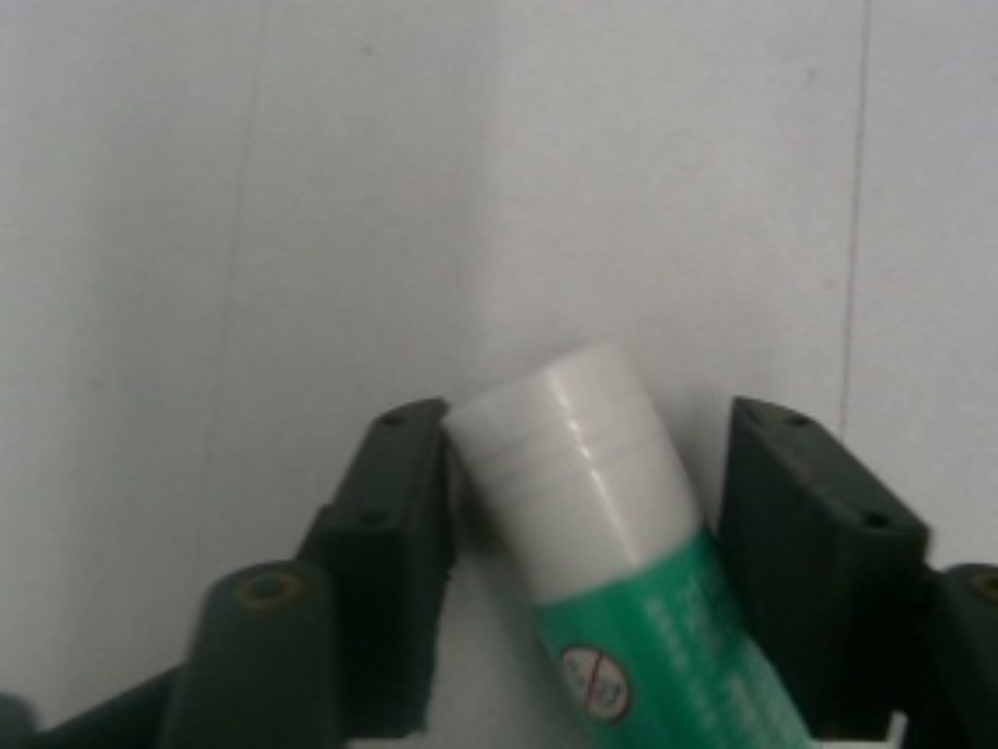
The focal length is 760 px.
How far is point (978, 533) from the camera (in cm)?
11.4
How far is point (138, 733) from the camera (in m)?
0.060
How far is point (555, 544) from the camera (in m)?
0.091
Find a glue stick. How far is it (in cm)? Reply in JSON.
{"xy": [562, 442], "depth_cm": 8.9}
